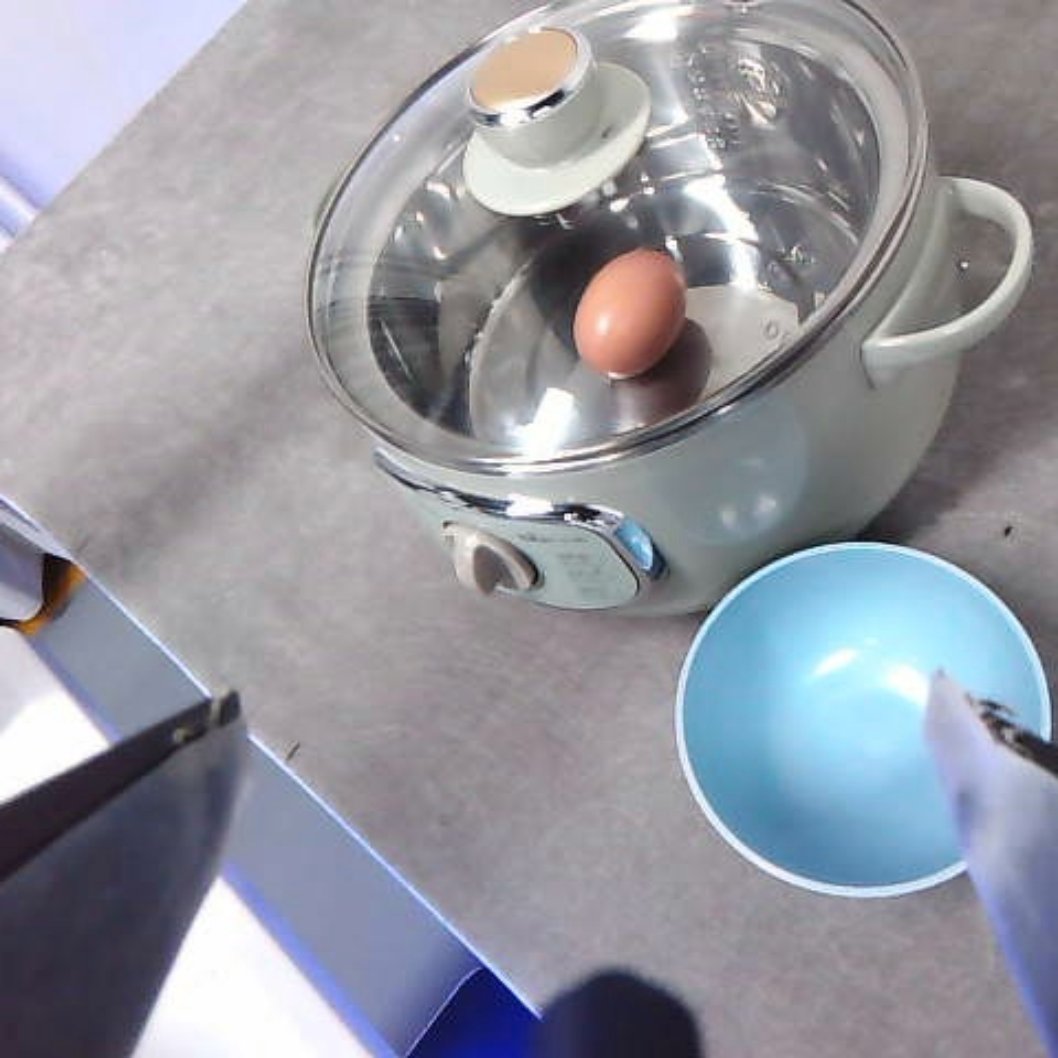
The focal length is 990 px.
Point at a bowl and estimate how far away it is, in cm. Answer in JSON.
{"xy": [856, 715], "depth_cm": 37.3}
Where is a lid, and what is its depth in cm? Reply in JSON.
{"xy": [759, 133], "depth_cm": 39.5}
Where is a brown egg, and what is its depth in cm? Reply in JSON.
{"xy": [629, 309], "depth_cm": 40.1}
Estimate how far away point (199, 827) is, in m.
0.114
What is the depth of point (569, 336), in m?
0.465
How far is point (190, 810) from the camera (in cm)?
11.2
